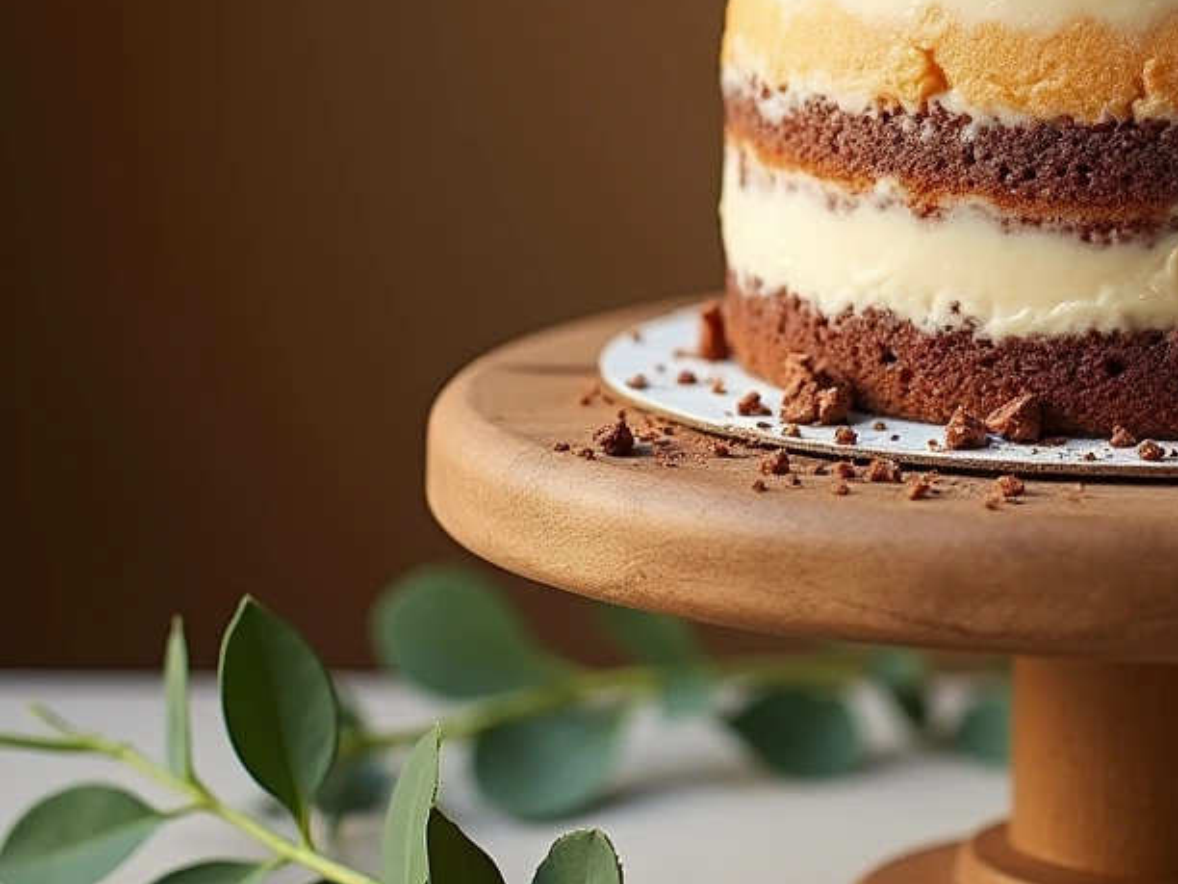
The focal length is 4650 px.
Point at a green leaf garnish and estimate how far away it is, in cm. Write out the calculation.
Location: (280, 707)
Opposite edges: (249, 596), (307, 832)
Size in pixels = sqrt((307 - 249)**2 + (832 - 596)**2) = 243 px
Actual size ~ 4.3 cm
Depth = focal length * actual size / size in pixels = 4650 * 4.3 / 243 = 82.3 cm
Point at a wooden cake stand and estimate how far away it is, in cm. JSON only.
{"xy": [1169, 673], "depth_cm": 83.7}
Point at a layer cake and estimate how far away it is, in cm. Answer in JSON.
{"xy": [1173, 99], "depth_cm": 77.4}
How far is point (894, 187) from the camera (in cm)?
79.3
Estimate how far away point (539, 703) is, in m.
0.978
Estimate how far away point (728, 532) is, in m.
0.745
